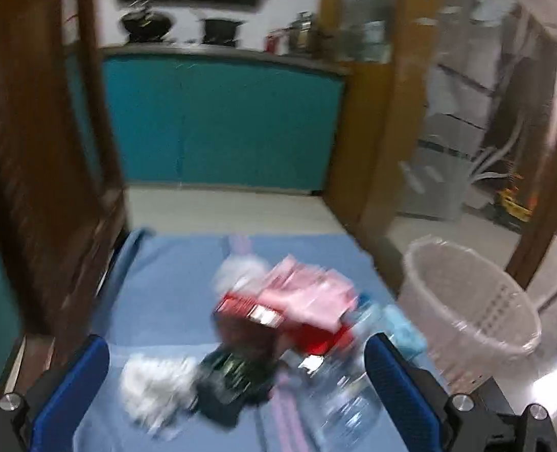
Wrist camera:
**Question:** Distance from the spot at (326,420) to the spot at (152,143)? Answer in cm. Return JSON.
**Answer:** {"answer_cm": 156.0}

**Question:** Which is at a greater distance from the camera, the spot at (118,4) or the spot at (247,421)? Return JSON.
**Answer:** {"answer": "spot at (118,4)"}

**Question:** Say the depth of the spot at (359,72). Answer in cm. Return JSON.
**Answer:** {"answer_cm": 147.2}

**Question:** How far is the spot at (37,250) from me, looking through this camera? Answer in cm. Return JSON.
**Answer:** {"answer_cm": 17.1}

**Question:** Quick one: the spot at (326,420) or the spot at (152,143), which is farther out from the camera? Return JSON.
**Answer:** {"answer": "spot at (152,143)"}

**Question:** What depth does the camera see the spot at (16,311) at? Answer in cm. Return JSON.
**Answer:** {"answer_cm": 15.7}

